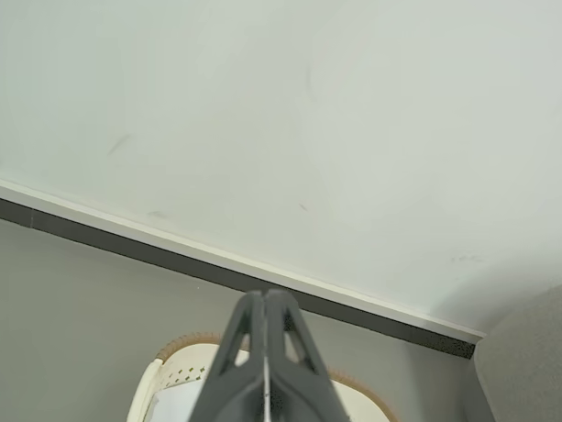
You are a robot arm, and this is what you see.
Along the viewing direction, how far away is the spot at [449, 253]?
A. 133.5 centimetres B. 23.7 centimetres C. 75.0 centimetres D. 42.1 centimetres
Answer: C. 75.0 centimetres
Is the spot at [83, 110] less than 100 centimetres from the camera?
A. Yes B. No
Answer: A. Yes
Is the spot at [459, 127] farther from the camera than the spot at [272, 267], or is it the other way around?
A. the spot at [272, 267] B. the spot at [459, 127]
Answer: A. the spot at [272, 267]
